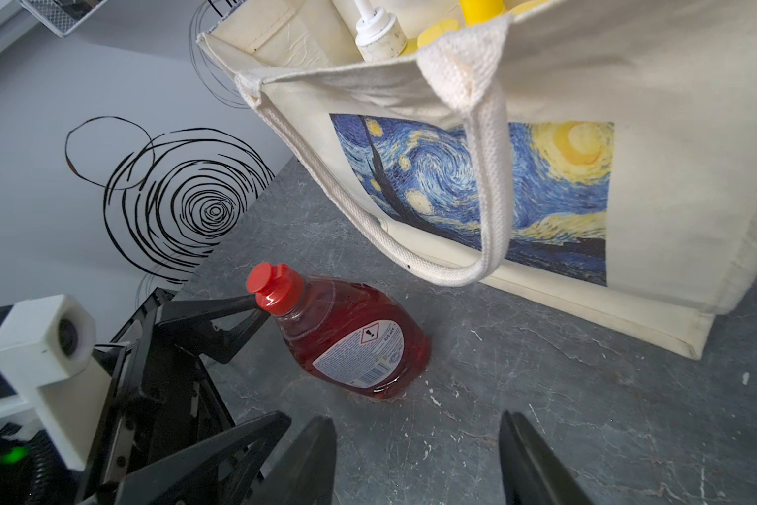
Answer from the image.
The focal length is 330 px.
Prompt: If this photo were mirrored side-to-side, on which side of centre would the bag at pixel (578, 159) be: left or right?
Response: left

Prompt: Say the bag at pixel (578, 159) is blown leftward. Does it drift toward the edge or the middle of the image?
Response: the middle

